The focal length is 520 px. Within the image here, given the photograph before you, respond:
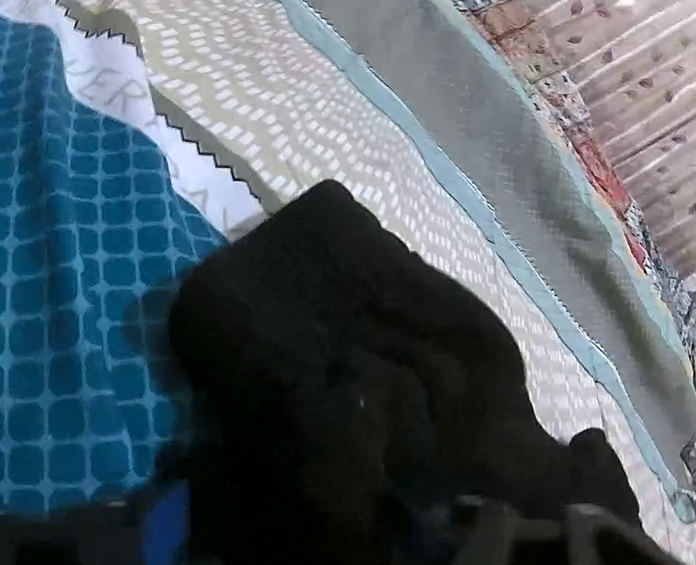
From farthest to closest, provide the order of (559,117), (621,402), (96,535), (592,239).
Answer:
(559,117), (592,239), (621,402), (96,535)

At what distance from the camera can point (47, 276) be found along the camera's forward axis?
131mm

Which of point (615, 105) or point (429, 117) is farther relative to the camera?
point (615, 105)

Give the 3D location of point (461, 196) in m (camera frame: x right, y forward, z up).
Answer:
(0.118, 0.525, 0.090)

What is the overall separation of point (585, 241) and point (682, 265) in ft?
3.583

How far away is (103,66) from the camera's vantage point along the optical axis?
7.96 inches

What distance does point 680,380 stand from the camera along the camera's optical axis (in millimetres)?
845

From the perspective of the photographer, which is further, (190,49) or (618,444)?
(618,444)

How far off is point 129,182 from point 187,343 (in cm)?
6.3

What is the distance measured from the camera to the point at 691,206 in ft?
4.702

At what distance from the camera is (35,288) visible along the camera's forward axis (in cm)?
12.7

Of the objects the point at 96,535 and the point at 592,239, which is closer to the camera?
the point at 96,535

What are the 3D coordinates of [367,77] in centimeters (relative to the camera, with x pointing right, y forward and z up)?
(2.4, 51.2, 21.4)

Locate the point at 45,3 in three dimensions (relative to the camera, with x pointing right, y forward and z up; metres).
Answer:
(-0.142, 0.200, 0.146)

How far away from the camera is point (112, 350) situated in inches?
5.36

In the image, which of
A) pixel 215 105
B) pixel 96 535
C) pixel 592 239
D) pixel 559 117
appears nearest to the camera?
pixel 96 535

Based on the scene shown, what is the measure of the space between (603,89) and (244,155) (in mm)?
1429

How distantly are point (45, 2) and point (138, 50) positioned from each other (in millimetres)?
59

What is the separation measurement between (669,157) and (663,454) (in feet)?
3.377

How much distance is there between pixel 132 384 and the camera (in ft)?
0.447

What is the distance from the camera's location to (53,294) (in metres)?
0.129

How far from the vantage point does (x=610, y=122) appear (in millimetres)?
1368

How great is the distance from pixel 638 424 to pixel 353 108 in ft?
1.966
